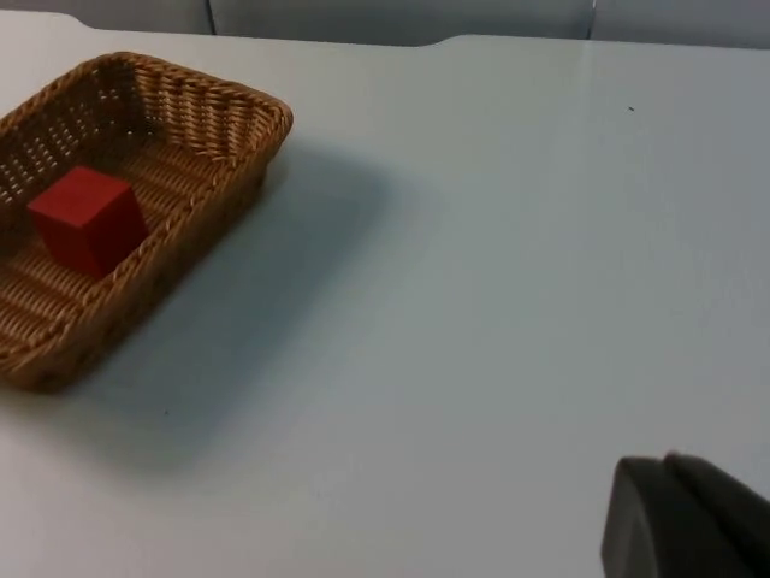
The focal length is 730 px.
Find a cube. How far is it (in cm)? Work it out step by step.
Position in the image: (88, 218)
Edge pixels: (49, 254), (131, 188)
Span in pixels = √((131 - 49)² + (254 - 188)²) = 105 px
Actual span ≈ 7.6 cm
Depth = focal length · actual span / span in pixels = 730 · 7.6 / 105 = 52.8 cm
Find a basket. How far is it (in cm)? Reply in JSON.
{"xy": [259, 151], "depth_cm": 53.8}
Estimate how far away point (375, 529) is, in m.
0.402
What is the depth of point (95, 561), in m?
0.395
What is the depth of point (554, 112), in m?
0.666
